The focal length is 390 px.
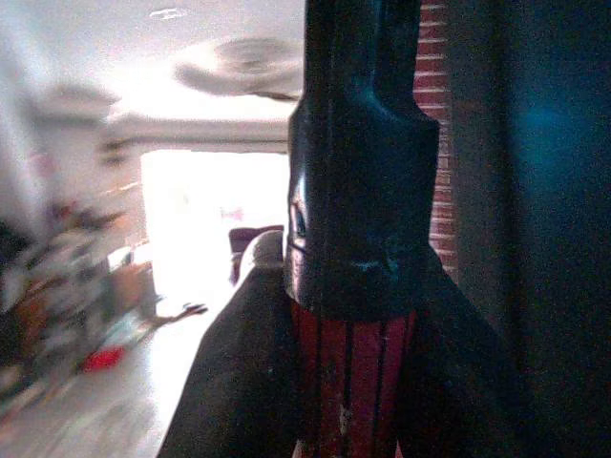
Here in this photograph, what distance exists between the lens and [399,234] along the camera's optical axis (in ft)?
0.187

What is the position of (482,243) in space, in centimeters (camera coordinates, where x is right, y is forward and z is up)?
(23.3, 51.7, -2.0)

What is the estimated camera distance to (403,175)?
2.22 inches

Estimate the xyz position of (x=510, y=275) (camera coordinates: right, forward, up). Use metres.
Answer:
(0.270, 0.517, -0.062)

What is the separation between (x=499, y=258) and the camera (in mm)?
517

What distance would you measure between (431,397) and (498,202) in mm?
512

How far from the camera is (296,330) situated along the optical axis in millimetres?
65

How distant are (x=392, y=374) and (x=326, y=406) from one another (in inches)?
0.49

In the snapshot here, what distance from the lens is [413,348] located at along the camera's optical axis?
6.4cm

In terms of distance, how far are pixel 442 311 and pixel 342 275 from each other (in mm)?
20

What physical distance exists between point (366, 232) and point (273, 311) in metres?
0.022

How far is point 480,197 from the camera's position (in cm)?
51.4

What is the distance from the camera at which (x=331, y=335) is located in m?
0.061

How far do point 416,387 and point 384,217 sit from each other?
0.092ft

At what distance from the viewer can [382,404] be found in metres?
0.064

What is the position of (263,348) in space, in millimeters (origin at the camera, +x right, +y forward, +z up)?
(-7, 60, -19)

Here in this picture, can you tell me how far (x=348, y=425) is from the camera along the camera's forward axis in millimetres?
65

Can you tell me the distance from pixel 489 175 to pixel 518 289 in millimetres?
157
